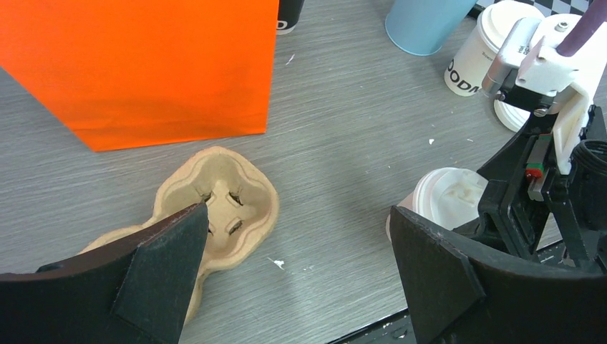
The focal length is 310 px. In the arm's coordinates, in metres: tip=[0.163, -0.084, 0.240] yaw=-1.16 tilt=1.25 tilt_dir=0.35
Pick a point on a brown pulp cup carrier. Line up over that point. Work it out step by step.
Brown pulp cup carrier: at (222, 201)
Where the gripper would land: (269, 259)
Offset right in the picture ≈ -0.056 m
Offset up in the picture ≈ 0.057 m
Picture right, in the arm's axes = (cos(yaw), sin(yaw)) = (cos(-1.16), sin(-1.16)) = (0.399, -0.917)
Picture up, in the arm's axes = (-sin(yaw), cos(yaw)) = (0.917, 0.399)
Move = offset right × picture right + offset up × picture up = -0.056 × (0.399, -0.917) + 0.057 × (0.917, 0.399) = (0.030, 0.074) m
New position = tip + move = (0.163, -0.084) + (0.030, 0.074) = (0.193, -0.010) m
Distance to move = √(0.030² + 0.074²) = 0.080 m
Lined up before moving (within 0.02 m)? 0.080 ≥ 0.02, so no
